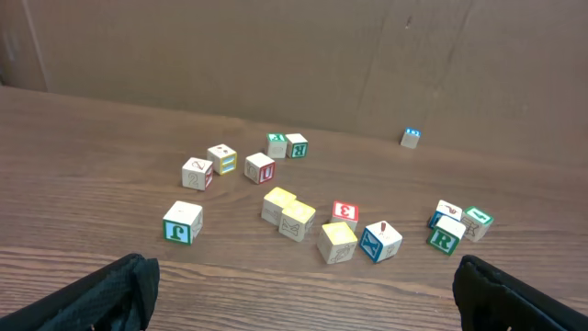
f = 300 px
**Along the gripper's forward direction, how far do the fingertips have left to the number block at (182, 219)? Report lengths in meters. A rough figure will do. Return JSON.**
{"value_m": 0.17}

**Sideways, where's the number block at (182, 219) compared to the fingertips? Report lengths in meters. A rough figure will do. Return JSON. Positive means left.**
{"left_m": 0.11}

